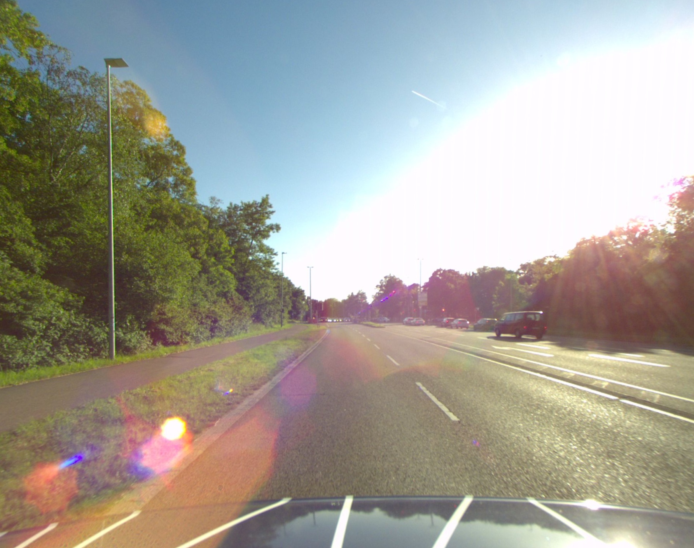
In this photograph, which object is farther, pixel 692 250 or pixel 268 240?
pixel 268 240

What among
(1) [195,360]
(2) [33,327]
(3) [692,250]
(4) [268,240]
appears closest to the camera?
(2) [33,327]

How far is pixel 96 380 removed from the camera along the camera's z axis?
931 cm

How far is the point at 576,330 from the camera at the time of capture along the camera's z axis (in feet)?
121

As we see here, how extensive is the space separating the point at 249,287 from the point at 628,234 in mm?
68620

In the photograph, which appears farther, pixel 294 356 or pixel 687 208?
pixel 687 208

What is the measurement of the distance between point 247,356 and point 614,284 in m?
38.4

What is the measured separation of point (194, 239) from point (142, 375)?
21001mm

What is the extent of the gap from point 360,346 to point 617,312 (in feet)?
87.3

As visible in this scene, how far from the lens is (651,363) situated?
11344 millimetres

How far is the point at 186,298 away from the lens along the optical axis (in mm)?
19401

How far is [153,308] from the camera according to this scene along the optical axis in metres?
14.2

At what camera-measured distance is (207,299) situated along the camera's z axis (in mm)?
22639

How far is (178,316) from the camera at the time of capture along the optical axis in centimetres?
1616

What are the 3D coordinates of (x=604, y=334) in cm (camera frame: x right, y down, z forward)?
(2117, 506, 2851)

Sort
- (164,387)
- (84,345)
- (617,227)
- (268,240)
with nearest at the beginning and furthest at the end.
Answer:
(164,387), (84,345), (268,240), (617,227)

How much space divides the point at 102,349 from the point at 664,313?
121 ft

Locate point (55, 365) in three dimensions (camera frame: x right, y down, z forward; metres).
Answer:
(-8.62, 2.74, 10.24)

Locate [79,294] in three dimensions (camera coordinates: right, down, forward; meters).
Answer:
(-9.45, 0.77, 12.56)

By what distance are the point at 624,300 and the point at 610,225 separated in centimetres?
4331

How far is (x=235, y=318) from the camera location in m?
25.4

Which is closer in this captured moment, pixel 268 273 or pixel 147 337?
pixel 147 337

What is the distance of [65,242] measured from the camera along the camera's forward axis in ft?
39.3
